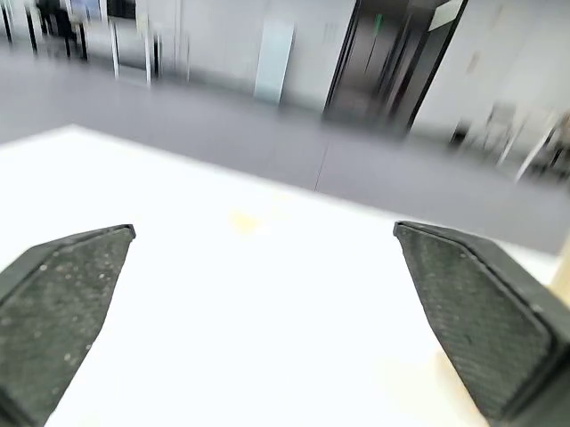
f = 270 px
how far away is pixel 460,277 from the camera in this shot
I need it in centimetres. ~6.5 centimetres
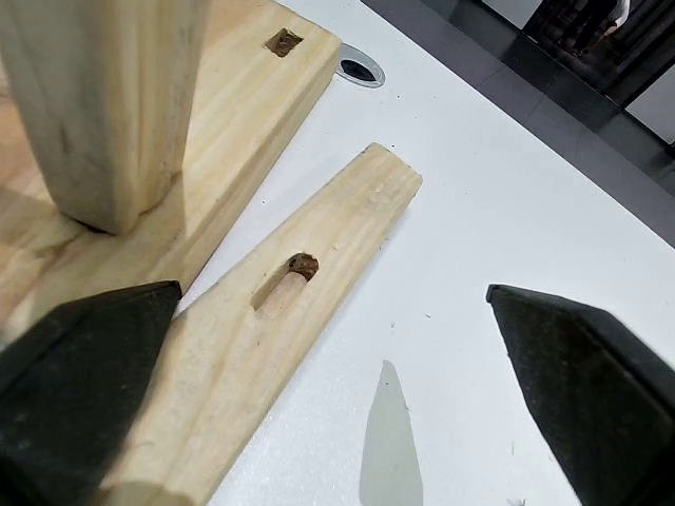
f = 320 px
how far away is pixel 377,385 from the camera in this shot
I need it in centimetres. ~12.1 centimetres
